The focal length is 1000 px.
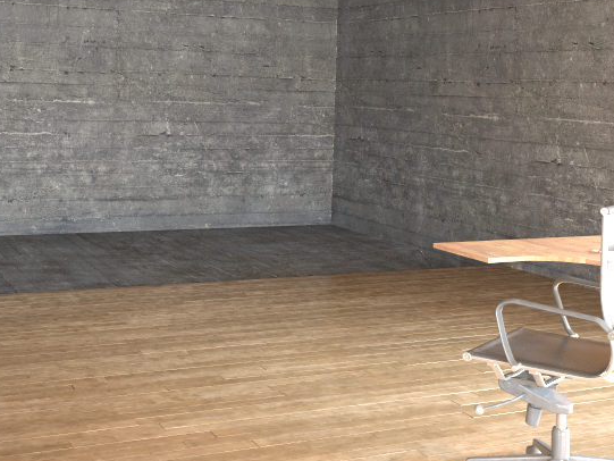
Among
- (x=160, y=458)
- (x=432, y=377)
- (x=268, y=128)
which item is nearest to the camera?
(x=160, y=458)

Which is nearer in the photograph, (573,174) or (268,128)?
(573,174)

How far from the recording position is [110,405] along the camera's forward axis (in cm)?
440

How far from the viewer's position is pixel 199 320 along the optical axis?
596 cm

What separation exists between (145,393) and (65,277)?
3.13 m

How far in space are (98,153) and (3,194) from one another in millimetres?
946

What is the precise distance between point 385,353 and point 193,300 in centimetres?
159

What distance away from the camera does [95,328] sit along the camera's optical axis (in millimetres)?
5690

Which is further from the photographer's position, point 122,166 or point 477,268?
point 122,166

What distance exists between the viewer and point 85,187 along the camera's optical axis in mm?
9629

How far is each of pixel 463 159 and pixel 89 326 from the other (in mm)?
4004

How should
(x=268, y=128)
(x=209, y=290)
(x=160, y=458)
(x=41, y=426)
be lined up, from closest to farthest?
(x=160, y=458), (x=41, y=426), (x=209, y=290), (x=268, y=128)

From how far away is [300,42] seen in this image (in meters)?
10.4

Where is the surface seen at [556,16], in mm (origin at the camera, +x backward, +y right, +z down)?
(-7423, 1887, -1598)

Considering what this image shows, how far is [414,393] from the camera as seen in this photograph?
15.5 ft

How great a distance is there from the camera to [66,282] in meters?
7.33

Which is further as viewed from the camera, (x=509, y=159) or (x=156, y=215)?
(x=156, y=215)

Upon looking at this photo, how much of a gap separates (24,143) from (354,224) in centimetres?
338

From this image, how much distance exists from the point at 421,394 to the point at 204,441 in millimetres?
1138

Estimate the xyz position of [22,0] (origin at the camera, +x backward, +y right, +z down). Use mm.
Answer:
(-9089, -2657, -2116)

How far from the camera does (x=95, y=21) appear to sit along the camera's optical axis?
9424 millimetres

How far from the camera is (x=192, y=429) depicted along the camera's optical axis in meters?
4.14

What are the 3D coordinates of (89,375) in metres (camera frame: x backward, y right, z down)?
(-4.82, -1.01, 0.66)
